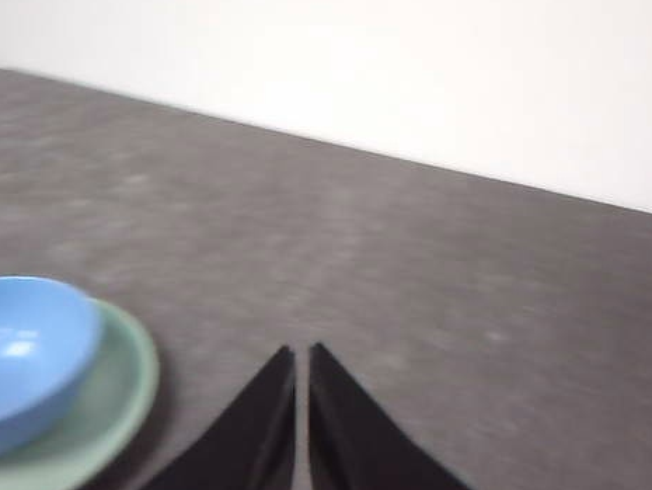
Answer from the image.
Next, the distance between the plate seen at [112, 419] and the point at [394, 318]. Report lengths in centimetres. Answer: approximately 23.0 centimetres
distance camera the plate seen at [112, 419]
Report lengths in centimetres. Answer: approximately 40.5 centimetres
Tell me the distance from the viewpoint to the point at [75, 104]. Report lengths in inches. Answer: approximately 34.0 inches
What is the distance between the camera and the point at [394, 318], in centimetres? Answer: approximately 52.1 centimetres
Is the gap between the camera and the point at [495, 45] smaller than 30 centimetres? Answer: no
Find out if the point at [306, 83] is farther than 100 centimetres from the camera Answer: no
